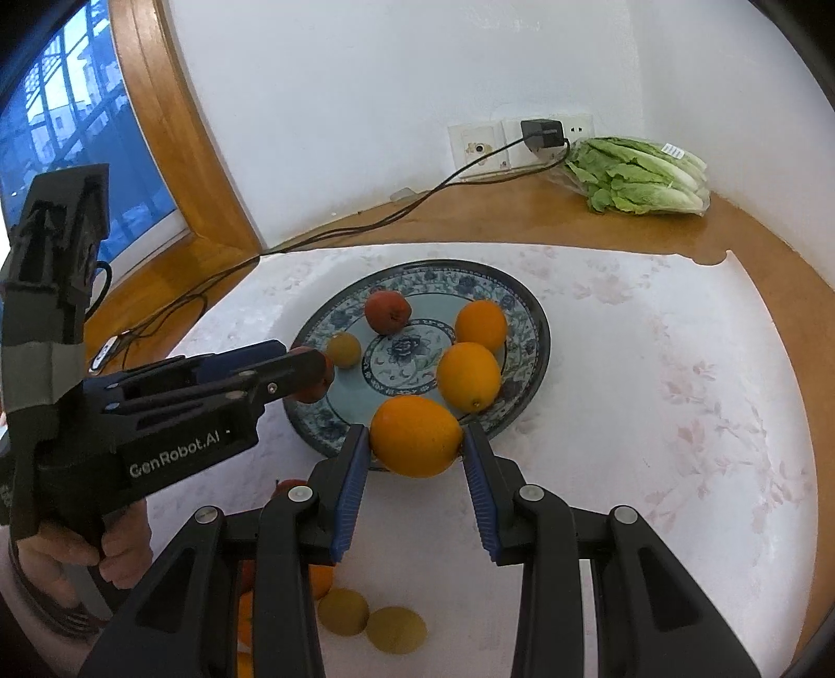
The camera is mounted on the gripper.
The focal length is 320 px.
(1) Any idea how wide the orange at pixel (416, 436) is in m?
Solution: 0.034 m.
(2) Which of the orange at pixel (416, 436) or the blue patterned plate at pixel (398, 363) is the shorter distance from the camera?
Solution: The orange.
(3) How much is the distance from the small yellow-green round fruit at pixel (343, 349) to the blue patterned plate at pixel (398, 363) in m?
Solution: 0.037 m.
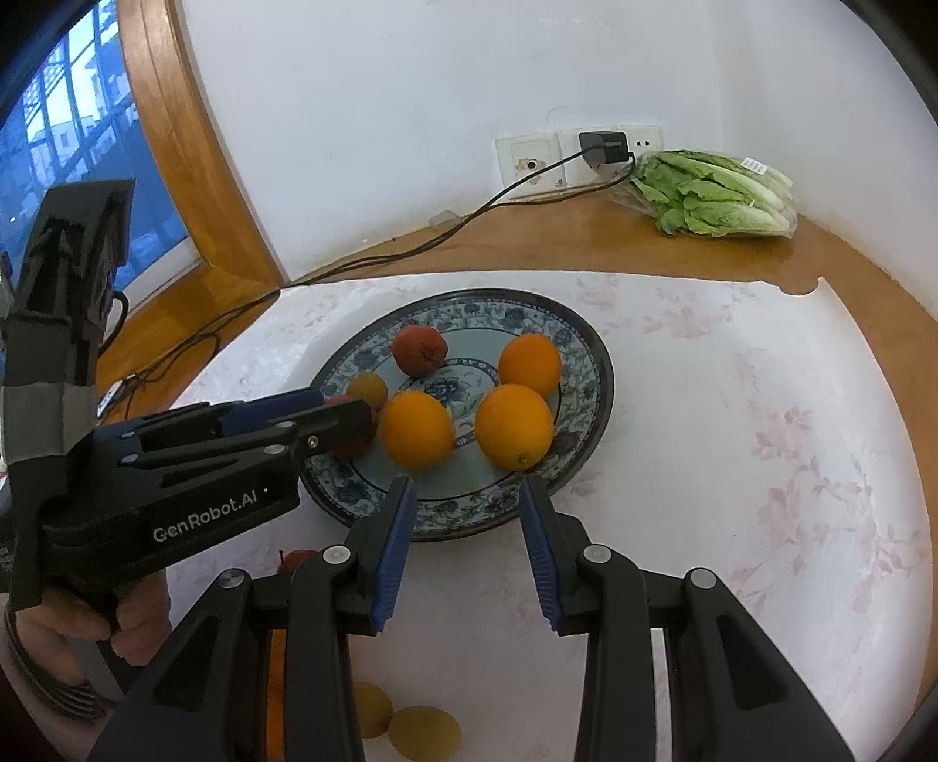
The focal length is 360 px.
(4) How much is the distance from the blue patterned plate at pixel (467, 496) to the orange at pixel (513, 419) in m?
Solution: 0.041 m.
